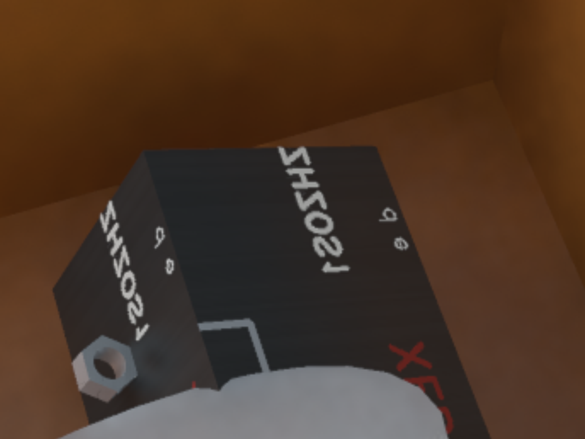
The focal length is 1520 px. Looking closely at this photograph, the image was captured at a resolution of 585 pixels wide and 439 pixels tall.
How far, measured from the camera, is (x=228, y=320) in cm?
34.3

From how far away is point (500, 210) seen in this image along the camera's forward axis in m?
0.452

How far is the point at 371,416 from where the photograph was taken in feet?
0.916

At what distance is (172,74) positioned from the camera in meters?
0.412

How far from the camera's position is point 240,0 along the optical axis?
0.392 meters

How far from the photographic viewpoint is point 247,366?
0.338 meters

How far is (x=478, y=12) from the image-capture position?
0.434 m

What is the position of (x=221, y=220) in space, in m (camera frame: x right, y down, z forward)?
(-0.017, 0.000, 0.357)

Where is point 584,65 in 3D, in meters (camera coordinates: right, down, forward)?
(0.074, -0.039, 0.391)

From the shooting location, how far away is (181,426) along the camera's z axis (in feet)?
1.076

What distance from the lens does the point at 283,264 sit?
1.176ft
